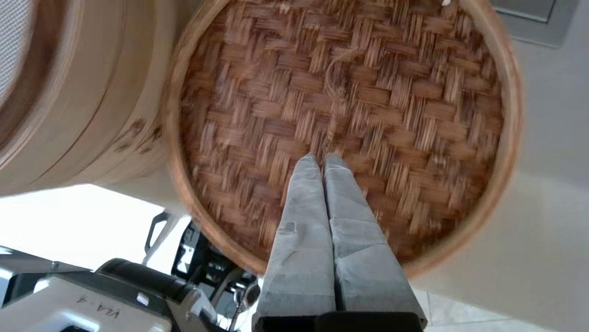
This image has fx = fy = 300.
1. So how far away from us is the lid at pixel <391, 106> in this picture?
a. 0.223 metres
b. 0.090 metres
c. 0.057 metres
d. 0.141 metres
a
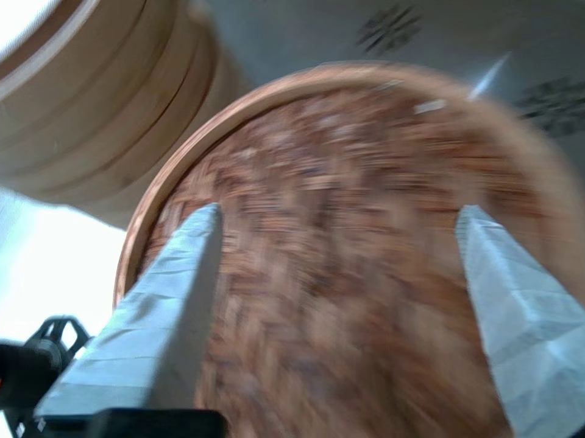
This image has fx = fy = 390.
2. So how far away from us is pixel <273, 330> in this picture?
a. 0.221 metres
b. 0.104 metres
a
